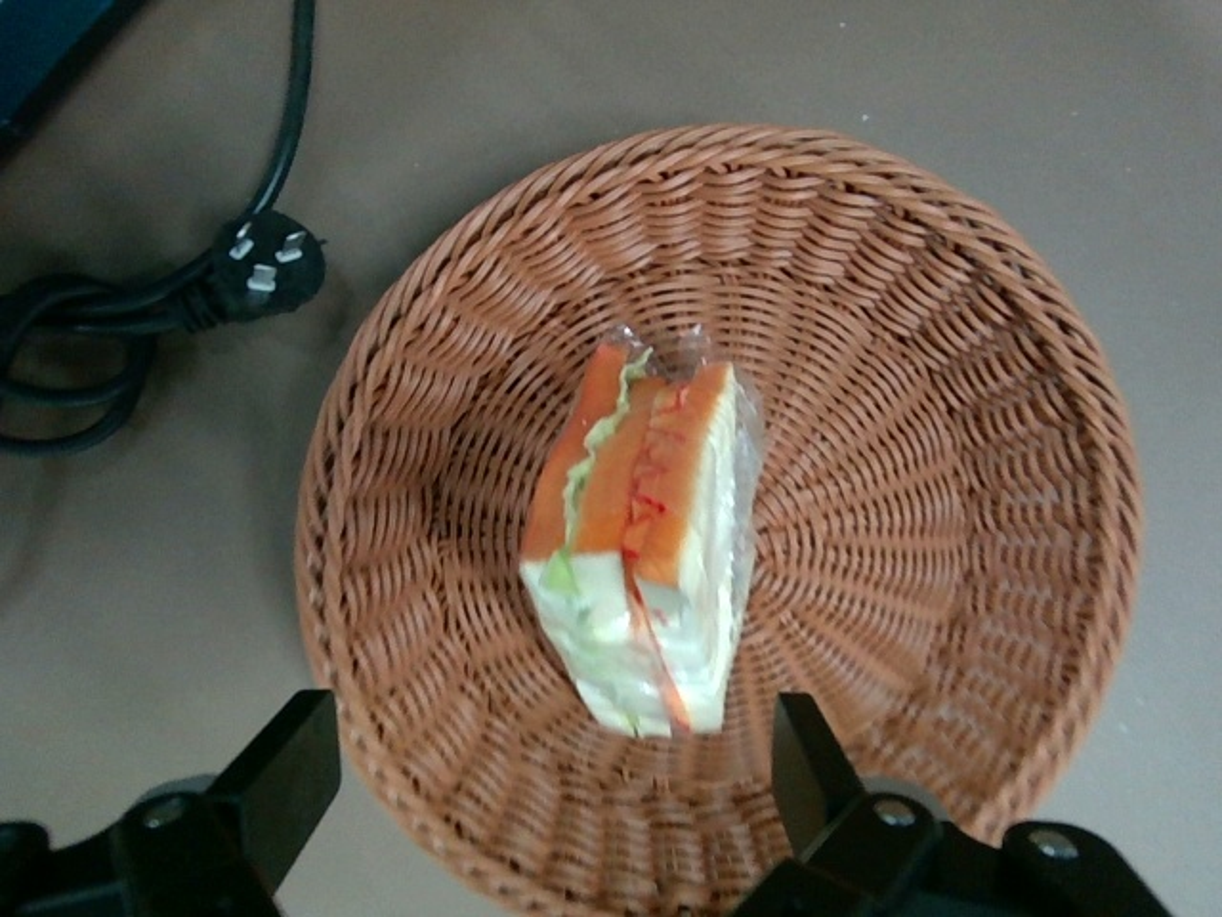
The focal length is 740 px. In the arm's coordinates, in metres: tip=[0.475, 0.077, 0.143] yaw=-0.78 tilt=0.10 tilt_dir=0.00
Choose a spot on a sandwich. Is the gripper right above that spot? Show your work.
Sandwich: at (631, 539)
Going straight down, the gripper lands at: (560, 643)
Error right in the image ≈ 0.017 m
Error up in the image ≈ 0.034 m
Image right, in the arm's axes = (cos(yaw), sin(yaw)) = (cos(-0.78), sin(-0.78)) = (0.711, -0.703)
Image up, in the arm's axes = (-sin(yaw), cos(yaw)) = (0.703, 0.711)
Move = error right · image right + error up · image up = 0.017 · (0.711, -0.703) + 0.034 · (0.703, 0.711) = (0.036, 0.012) m
Goal = tip + move = (0.475, 0.077) + (0.036, 0.012) = (0.511, 0.089) m
Distance to move = √(0.036² + 0.012²) = 0.038 m
Lined up (within 0.02 m)? 0.038 ≥ 0.02, so no
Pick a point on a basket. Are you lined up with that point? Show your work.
Basket: at (948, 514)
Going straight down, the gripper lands at: (560, 643)
Error right in the image ≈ 0.156 m
Error up in the image ≈ 0.020 m
Image right, in the arm's axes = (cos(yaw), sin(yaw)) = (cos(-0.78), sin(-0.78)) = (0.711, -0.703)
Image up, in the arm's axes = (-sin(yaw), cos(yaw)) = (0.703, 0.711)
Move = error right · image right + error up · image up = 0.156 · (0.711, -0.703) + 0.020 · (0.703, 0.711) = (0.125, -0.095) m
Goal = tip + move = (0.475, 0.077) + (0.125, -0.095) = (0.600, -0.018) m
Distance to move = √(0.125² + (-0.095)²) = 0.157 m
Lined up (within 0.02 m)? 0.157 ≥ 0.02, so no
